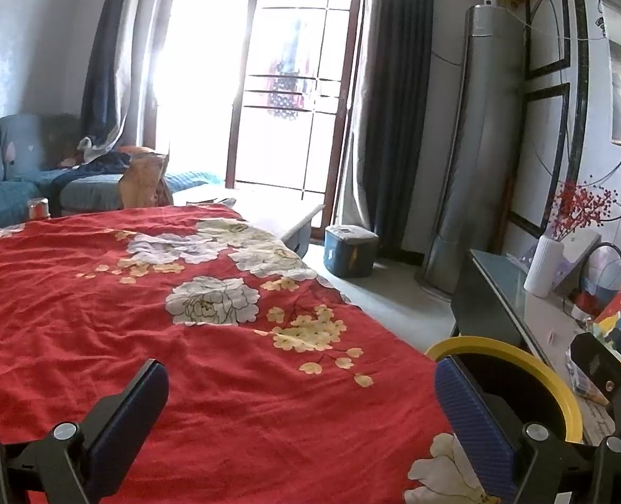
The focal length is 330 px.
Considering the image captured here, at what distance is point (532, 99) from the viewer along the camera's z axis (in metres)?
1.448

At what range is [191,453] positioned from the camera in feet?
0.579

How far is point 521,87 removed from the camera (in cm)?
148.6

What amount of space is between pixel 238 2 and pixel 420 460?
2.905m

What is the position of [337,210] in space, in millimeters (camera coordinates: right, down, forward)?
(190, -293, 2264)

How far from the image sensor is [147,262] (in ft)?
1.396

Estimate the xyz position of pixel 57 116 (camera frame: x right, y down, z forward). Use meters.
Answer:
(-2.247, -1.287, 2.106)

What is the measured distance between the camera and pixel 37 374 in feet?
0.635

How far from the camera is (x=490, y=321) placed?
0.939m

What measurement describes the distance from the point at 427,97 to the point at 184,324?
80.51 inches

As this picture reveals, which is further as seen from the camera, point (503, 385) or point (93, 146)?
point (93, 146)

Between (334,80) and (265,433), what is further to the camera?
(334,80)

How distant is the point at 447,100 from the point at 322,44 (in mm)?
1006

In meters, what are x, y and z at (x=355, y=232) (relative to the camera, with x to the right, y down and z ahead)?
(0.270, -0.118, 1.938)

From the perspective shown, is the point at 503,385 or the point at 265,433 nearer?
the point at 265,433

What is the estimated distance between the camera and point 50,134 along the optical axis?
6.638 feet

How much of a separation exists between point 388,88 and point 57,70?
2.981 metres

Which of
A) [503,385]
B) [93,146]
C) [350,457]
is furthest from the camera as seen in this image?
[93,146]

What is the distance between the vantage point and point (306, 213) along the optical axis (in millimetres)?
1498

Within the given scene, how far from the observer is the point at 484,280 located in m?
1.072

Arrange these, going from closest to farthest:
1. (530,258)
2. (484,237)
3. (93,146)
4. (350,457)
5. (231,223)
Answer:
(350,457) < (231,223) < (530,258) < (484,237) < (93,146)

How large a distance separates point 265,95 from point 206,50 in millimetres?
668

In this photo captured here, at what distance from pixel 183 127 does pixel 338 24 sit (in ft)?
4.887
